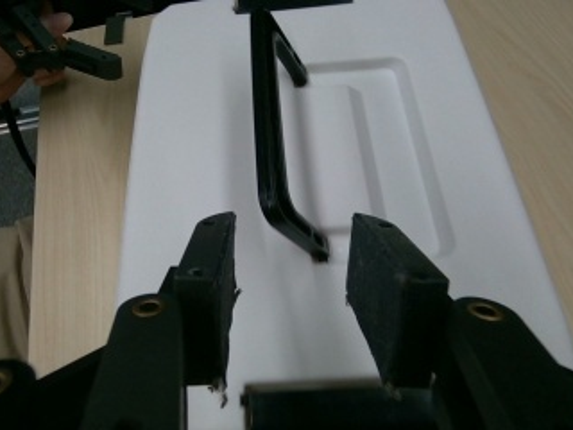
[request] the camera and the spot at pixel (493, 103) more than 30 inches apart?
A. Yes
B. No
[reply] B
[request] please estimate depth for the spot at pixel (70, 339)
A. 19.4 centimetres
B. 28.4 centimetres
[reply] B
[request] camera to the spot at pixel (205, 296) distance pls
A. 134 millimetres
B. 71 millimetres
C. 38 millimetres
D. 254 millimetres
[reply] B
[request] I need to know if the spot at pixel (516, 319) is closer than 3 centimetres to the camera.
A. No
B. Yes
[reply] A
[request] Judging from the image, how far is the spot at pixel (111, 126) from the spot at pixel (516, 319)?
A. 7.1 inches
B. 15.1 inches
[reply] B
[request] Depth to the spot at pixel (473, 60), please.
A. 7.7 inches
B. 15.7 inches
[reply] B
